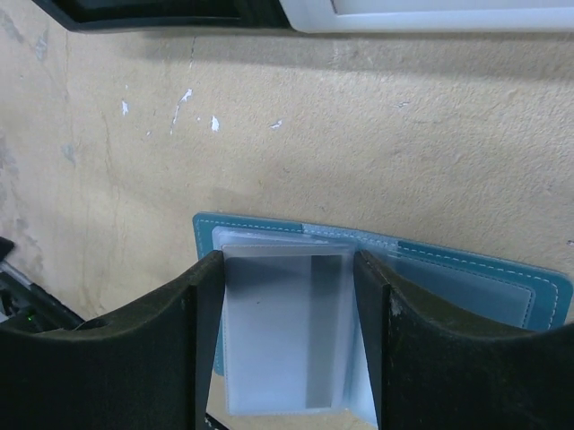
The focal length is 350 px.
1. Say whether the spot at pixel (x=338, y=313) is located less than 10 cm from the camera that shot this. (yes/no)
No.
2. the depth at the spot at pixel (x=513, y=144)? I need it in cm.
Roughly 11.1 cm.
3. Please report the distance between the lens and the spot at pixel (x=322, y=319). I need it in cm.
Roughly 15.9 cm.
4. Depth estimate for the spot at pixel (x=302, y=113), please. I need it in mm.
Roughly 146 mm.
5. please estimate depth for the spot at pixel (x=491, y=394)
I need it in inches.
Roughly 2.0 in.
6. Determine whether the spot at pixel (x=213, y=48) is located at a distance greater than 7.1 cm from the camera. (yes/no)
Yes.
